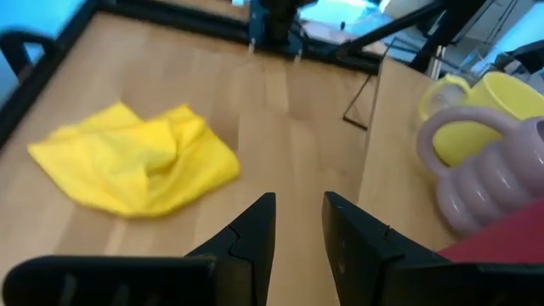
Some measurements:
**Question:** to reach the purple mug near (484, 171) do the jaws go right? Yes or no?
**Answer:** Yes

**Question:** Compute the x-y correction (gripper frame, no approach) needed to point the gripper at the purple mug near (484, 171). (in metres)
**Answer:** Right 0.168 metres / down 0.036 metres

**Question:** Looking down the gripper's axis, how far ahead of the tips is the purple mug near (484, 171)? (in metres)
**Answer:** Around 0.117 metres

